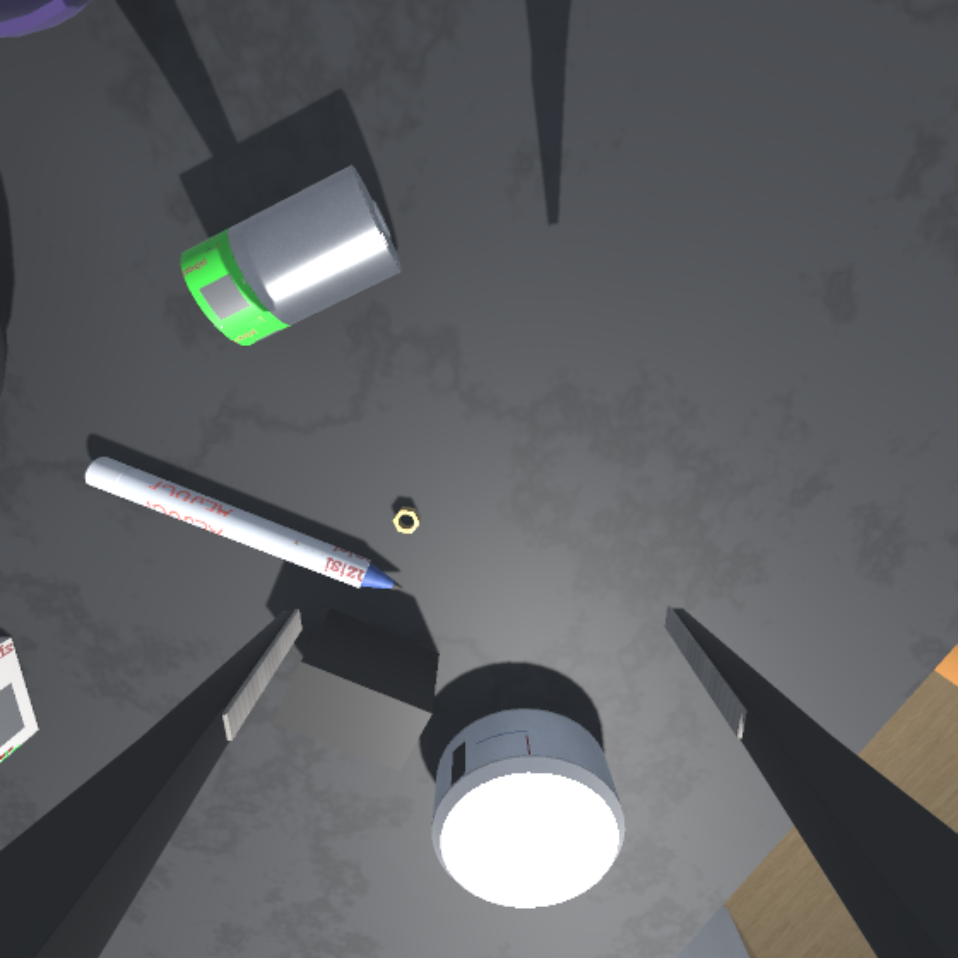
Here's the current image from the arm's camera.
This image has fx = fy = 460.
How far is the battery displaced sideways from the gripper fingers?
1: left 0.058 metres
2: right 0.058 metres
1
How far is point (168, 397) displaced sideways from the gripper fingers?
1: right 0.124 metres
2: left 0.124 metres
2
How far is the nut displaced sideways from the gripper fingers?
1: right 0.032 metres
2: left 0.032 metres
2
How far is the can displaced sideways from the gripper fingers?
right 0.019 metres
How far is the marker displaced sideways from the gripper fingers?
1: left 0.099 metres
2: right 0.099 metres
1
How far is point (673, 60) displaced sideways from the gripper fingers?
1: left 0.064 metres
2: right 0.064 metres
2
